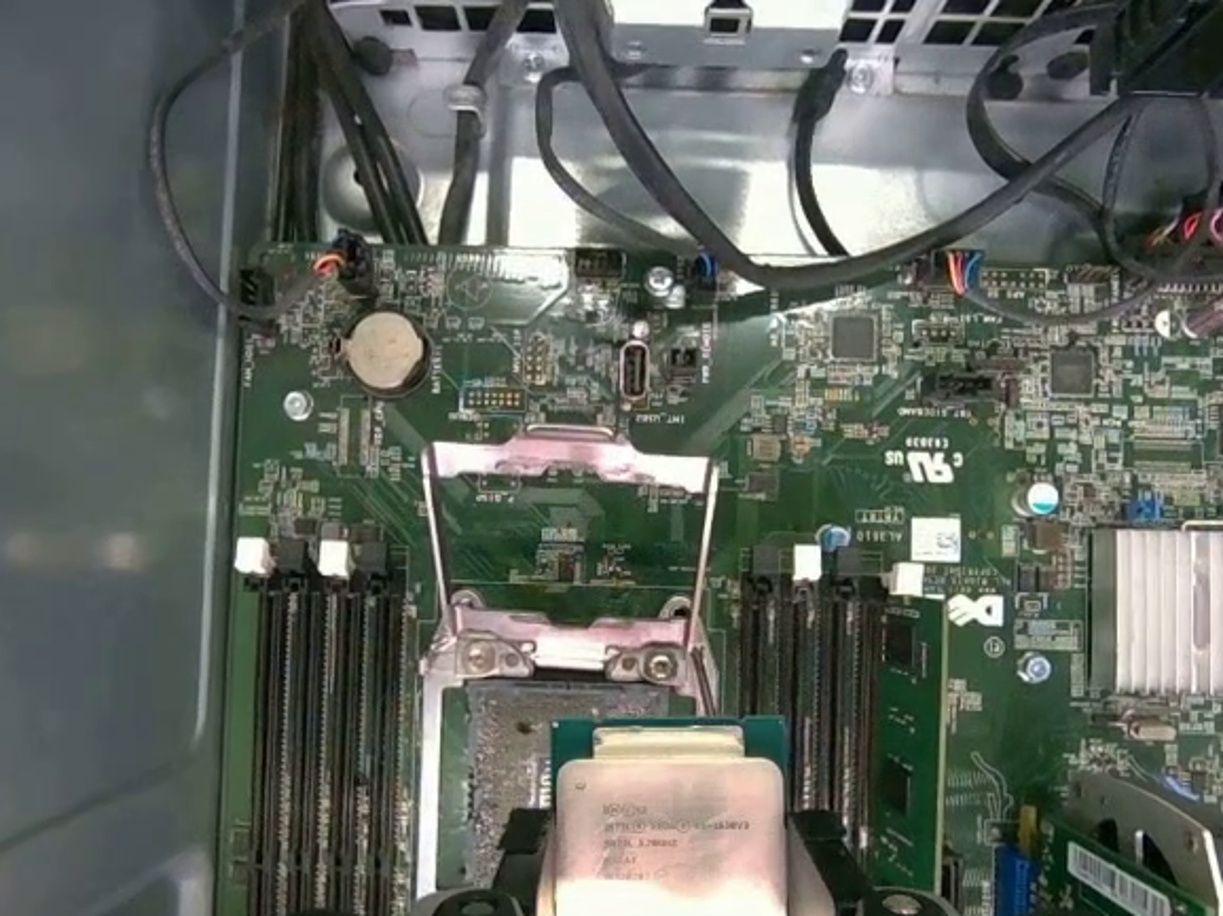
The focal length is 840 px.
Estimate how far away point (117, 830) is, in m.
0.178
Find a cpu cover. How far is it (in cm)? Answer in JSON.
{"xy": [570, 455], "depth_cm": 21.8}
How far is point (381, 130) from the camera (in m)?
0.233
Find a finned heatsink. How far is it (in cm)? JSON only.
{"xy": [1190, 612], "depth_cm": 20.5}
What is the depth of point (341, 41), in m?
0.229
